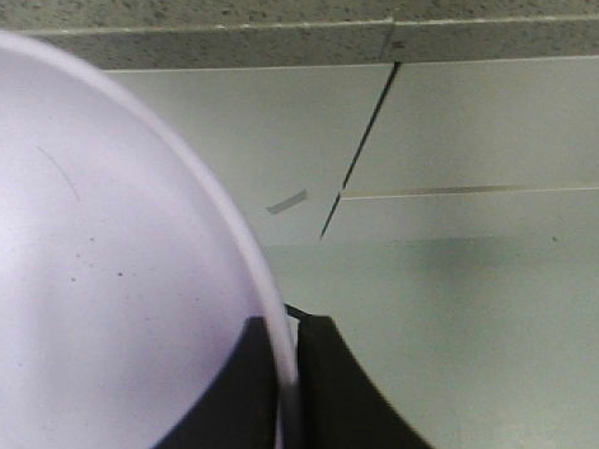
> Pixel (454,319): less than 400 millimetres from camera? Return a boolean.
false
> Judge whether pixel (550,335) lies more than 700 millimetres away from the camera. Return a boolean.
true
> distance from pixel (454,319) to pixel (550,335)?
~161 millimetres
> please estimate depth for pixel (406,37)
~325 millimetres
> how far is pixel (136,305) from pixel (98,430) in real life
~34 millimetres
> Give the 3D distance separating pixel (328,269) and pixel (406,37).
~794 millimetres
